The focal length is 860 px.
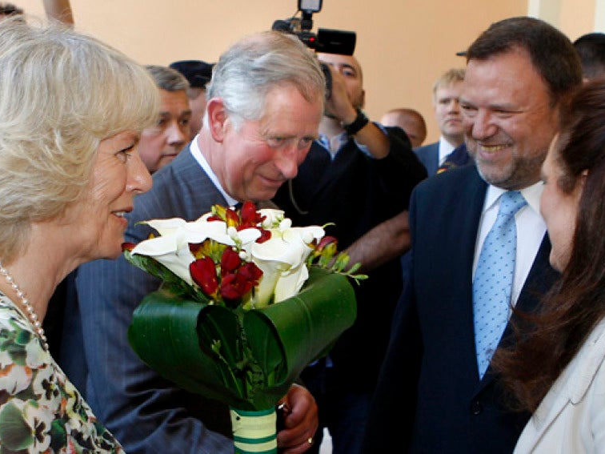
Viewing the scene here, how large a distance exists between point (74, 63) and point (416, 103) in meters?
6.50

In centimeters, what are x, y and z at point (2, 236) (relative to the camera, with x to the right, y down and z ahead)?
(-49, 2, 142)

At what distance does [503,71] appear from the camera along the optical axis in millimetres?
2421

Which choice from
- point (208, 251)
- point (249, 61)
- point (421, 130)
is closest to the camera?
point (208, 251)

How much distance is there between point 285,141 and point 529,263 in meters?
0.71

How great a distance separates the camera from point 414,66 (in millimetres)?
7710

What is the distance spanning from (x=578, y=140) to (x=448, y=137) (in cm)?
360

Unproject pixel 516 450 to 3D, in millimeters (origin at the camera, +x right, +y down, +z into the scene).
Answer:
(433, 451, 1745)

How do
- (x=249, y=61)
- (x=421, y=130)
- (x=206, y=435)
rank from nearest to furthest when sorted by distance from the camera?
(x=206, y=435), (x=249, y=61), (x=421, y=130)

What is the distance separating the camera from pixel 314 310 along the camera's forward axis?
1.48 meters

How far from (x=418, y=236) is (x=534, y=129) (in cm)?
44

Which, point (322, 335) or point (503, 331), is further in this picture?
point (503, 331)

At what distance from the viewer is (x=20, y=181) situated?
139 cm

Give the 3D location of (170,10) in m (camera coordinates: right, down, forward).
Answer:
(-1.12, -1.84, 7.32)

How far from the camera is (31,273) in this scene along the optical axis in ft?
4.80

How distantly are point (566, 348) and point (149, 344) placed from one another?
2.58 feet

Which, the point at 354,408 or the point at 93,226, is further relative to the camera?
the point at 354,408

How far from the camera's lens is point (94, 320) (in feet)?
6.17

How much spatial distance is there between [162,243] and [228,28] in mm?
6233

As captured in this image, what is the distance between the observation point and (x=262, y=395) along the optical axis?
1.50 metres

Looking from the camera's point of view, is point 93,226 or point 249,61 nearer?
point 93,226

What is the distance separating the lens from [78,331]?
2.29m

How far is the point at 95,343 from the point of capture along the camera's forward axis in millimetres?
1867
